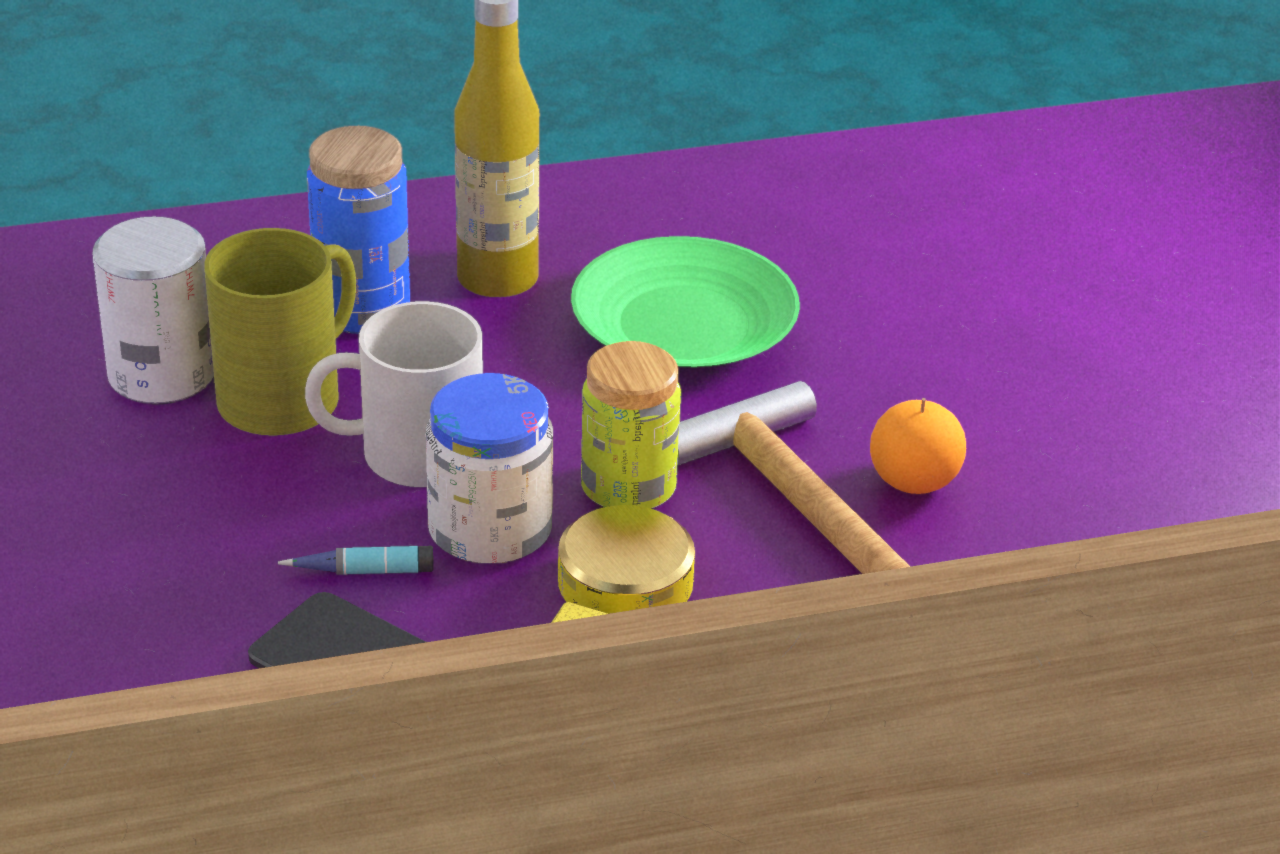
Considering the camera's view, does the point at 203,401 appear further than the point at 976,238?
No

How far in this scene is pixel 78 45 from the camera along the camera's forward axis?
13.184ft

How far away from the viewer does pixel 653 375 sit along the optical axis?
160.3 centimetres

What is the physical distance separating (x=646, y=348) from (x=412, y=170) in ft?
7.142

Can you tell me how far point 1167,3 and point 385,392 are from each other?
9.518 ft

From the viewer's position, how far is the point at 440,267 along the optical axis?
187.2 centimetres

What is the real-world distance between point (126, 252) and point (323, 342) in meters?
0.143

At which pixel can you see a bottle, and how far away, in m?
(497, 161), 1.773 m

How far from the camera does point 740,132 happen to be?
386.5 centimetres

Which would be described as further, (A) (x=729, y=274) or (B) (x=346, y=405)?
(A) (x=729, y=274)

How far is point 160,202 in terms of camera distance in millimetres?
3660

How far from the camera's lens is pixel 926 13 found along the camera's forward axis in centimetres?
418.8

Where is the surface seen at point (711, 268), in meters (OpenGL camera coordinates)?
(0.053, 0.117, -1.860)

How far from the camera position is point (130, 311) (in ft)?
5.506

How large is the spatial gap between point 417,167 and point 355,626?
2.276 m

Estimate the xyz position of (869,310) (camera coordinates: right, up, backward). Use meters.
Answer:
(0.168, 0.085, -1.844)

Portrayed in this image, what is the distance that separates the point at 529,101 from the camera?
1768 millimetres

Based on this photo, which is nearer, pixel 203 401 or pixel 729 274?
pixel 203 401

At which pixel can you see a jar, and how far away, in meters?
(489, 468), 1.553 meters
